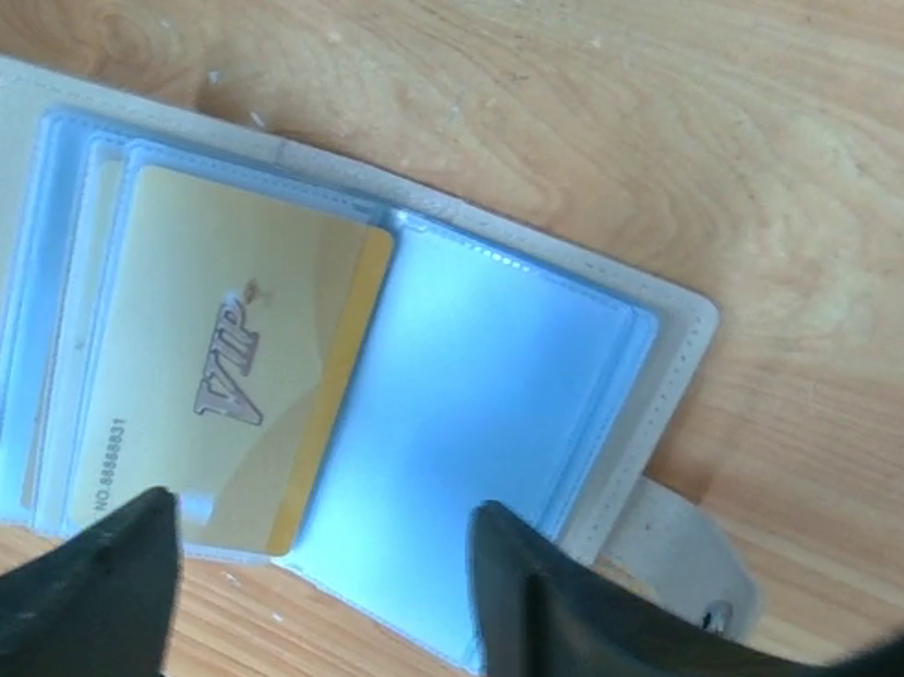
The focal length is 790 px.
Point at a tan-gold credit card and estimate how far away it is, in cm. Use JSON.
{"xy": [249, 273], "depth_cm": 16.2}
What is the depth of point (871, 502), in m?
0.161
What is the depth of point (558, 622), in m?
0.086
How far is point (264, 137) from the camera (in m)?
0.179
